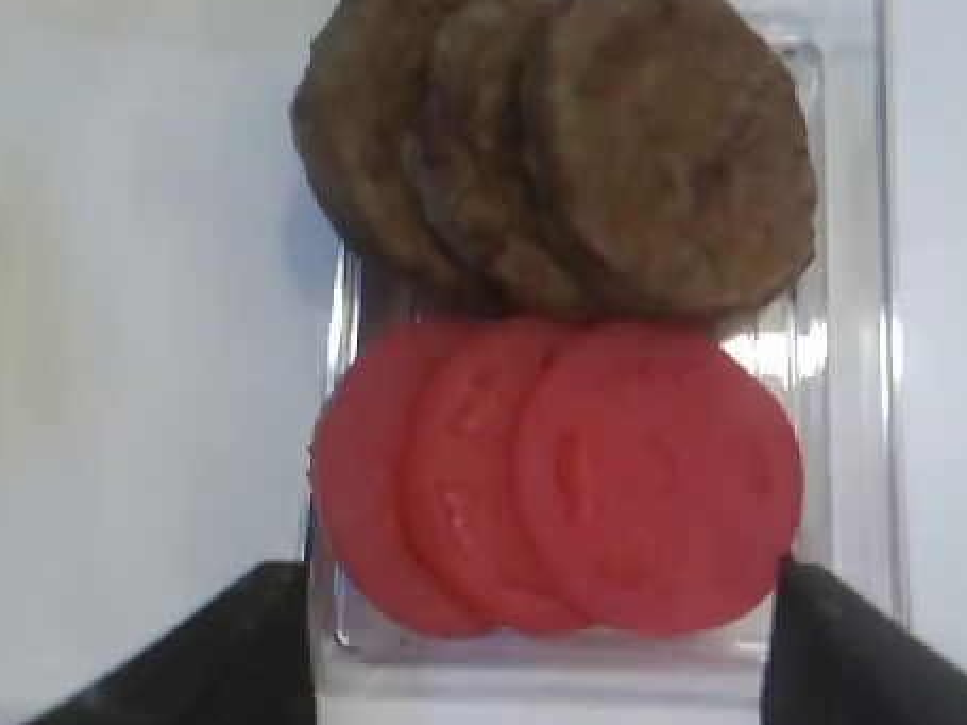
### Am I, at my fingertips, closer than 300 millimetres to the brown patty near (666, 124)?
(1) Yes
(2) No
(1) Yes

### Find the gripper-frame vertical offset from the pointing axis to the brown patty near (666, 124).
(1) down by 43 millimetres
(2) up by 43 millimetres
(2) up by 43 millimetres

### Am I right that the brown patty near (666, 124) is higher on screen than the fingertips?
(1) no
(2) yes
(2) yes

